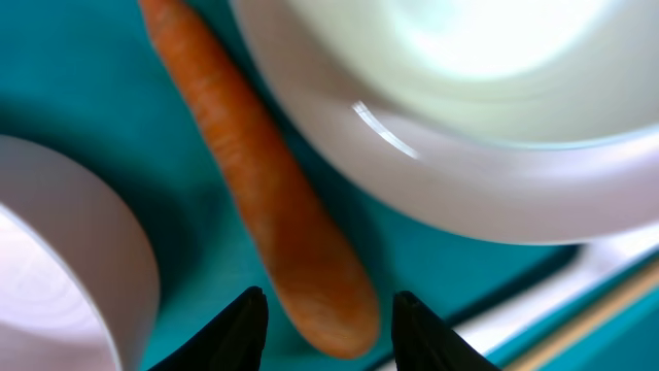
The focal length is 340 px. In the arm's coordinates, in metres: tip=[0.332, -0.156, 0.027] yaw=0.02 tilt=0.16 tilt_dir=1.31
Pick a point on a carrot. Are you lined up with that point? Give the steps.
Carrot: pixel (325, 293)
Where the gripper would land: (326, 292)
Error right in the image: about 0.000 m
Error up in the image: about -0.001 m
Image right, in the arm's axes = (cos(yaw), sin(yaw)) = (cos(0.02), sin(0.02)) = (1.000, 0.020)
Image up, in the arm's axes = (-sin(yaw), cos(yaw)) = (-0.020, 1.000)
Move = error right * image right + error up * image up = 0.000 * (1.000, 0.020) + (-0.001) * (-0.020, 1.000) = (0.000, -0.001) m
Target = tip + move = (0.332, -0.156) + (0.000, -0.001) = (0.332, -0.157) m
Distance to move = sqrt(0.000^2 + (-0.001)^2) = 0.001 m
Lined up (within 0.02 m)? 0.001 < 0.02, so yes
